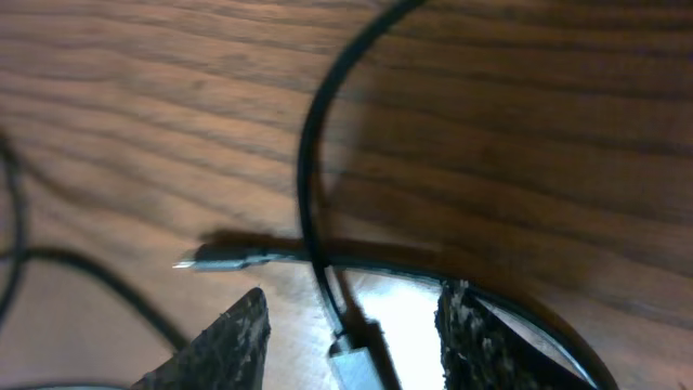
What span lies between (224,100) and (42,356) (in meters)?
0.17

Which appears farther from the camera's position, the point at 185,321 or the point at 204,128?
the point at 185,321

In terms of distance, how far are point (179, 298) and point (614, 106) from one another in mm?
155

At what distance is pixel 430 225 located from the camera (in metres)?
0.10

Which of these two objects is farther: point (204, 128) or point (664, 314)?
point (204, 128)

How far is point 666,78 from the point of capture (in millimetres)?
79

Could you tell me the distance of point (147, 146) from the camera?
13.0 cm

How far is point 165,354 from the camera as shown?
0.15 meters

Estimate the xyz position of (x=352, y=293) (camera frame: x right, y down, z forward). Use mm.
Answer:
(3, 32, 114)

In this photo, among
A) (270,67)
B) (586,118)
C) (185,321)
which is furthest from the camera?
(185,321)

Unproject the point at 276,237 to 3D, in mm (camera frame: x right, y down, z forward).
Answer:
(-23, 15, 120)

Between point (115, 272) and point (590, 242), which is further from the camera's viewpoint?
point (115, 272)

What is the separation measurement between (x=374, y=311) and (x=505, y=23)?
9.0 centimetres

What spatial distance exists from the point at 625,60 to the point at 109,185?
172 millimetres

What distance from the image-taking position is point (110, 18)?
12.4cm

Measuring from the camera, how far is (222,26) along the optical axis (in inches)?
4.37

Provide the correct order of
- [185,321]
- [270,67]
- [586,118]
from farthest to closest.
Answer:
[185,321]
[270,67]
[586,118]

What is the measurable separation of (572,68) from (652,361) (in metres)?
0.08

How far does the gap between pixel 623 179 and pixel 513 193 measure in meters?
0.03

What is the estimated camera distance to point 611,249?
0.09m

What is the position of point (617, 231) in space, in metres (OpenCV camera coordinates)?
(0.069, 0.010, 0.088)

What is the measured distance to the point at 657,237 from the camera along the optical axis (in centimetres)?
8.5

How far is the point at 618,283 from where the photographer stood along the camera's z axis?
9.0cm
